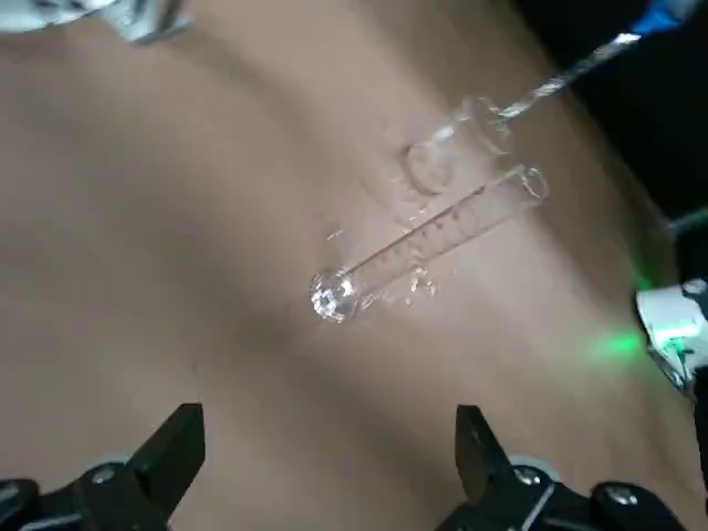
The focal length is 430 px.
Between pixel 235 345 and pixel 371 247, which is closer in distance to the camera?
pixel 235 345

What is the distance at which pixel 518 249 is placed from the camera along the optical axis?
0.728 meters

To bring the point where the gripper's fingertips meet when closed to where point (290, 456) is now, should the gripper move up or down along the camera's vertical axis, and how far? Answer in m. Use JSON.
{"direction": "down", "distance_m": 0.109}

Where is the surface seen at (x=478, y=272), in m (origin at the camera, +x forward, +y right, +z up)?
(0.634, 0.181, -0.002)

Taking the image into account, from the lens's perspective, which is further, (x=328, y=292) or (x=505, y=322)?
(x=505, y=322)

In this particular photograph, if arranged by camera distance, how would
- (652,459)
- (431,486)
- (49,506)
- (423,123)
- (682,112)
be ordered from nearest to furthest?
(49,506) → (431,486) → (423,123) → (652,459) → (682,112)

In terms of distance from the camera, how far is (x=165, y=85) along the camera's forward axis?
1.384 ft

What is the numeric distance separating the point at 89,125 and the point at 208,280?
0.541 feet

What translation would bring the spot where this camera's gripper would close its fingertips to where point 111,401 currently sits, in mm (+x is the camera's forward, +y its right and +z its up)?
(149, -167, -42)

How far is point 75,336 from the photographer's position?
1.002 feet

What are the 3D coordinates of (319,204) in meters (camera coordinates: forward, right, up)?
(0.491, -0.042, 0.077)

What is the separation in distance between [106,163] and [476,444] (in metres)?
0.373

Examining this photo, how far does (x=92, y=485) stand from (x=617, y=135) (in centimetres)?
159.9

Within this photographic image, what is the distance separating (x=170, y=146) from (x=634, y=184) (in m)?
1.380

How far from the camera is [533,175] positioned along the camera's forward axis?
0.304 m

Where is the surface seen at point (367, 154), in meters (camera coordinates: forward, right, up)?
(0.574, 0.016, 0.157)

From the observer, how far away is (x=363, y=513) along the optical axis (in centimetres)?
39.1

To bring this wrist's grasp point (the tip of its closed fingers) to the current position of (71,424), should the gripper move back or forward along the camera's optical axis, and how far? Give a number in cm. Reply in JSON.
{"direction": "forward", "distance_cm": 13.0}

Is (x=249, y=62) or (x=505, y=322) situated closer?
(x=249, y=62)

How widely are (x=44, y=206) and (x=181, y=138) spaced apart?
138 millimetres

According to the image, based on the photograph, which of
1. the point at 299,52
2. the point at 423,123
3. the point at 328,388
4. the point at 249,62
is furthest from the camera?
the point at 423,123

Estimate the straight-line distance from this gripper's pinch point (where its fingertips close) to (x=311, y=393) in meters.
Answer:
0.257

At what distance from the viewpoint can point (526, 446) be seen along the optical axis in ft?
1.841

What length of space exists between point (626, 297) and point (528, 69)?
0.614 m

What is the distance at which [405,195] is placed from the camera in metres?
0.593

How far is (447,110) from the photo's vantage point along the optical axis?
2.464 feet

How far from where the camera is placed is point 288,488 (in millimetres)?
358
